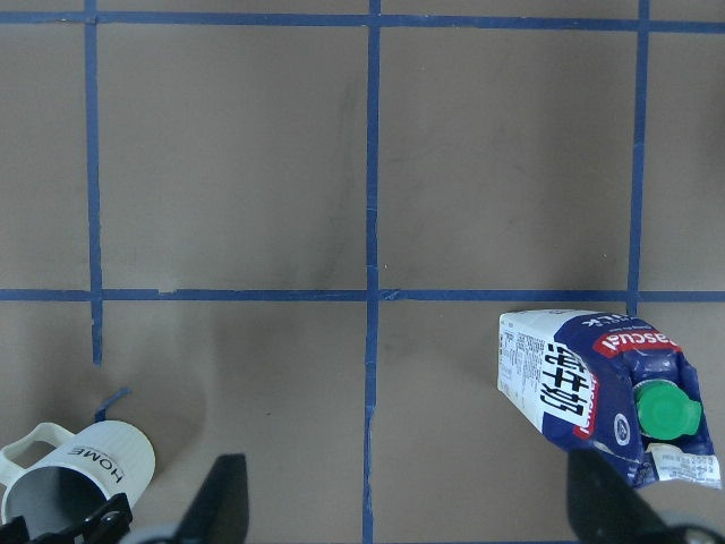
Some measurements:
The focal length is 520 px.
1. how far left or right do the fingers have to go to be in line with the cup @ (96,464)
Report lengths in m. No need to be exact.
0.22 m left
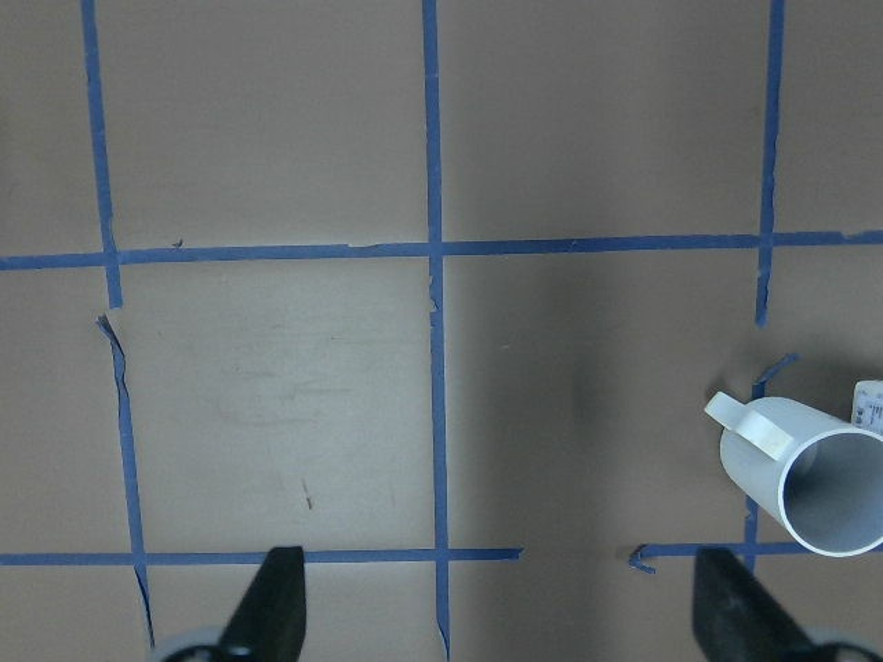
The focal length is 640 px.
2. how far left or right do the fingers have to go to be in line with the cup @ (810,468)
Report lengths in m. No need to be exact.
0.26 m right
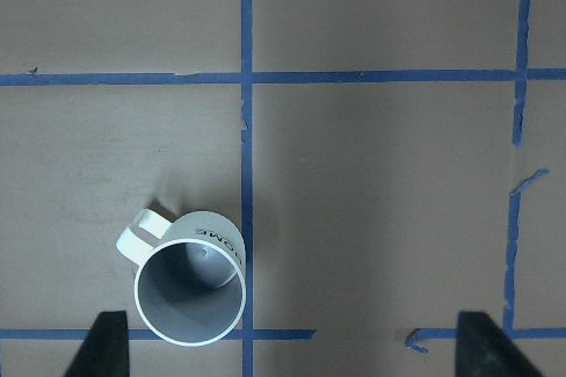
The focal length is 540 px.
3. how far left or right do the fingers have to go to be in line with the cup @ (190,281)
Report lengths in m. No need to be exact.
0.06 m left
